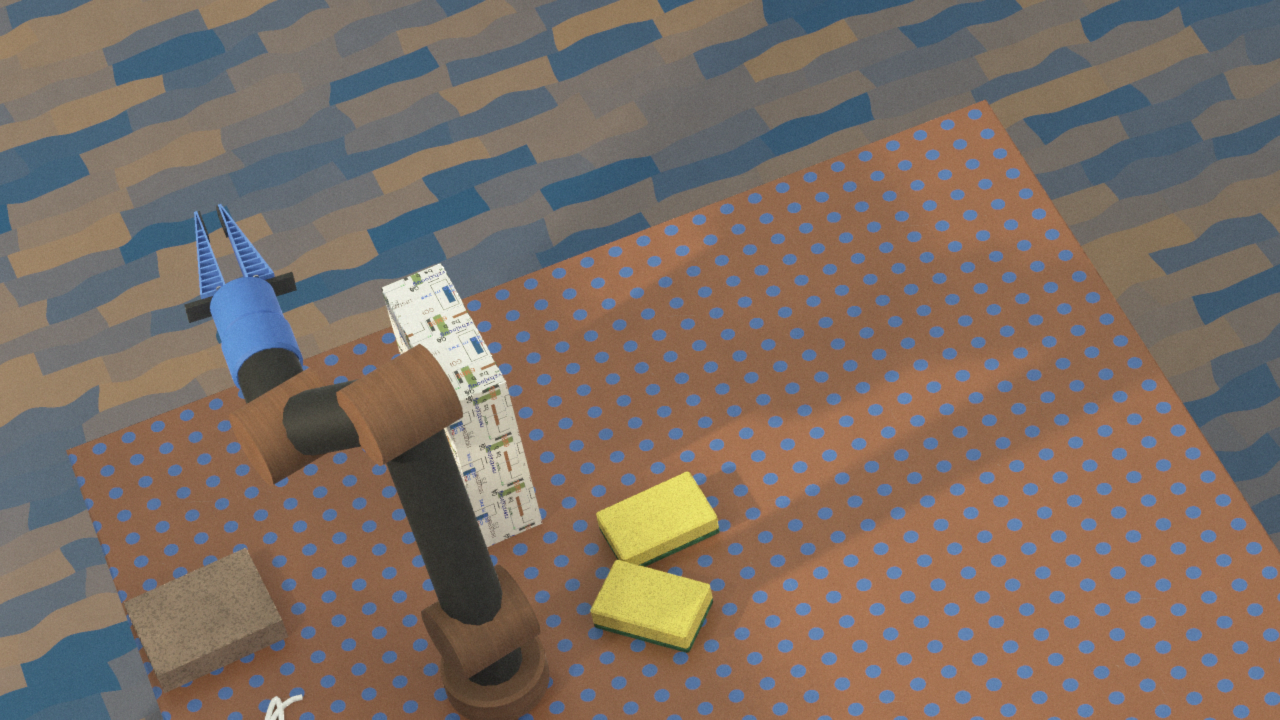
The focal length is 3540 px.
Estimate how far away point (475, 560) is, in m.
3.030
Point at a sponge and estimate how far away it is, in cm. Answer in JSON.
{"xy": [652, 606], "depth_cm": 317.8}
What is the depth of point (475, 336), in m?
3.161
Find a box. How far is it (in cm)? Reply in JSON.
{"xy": [481, 397], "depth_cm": 312.6}
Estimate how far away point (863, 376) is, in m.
3.348
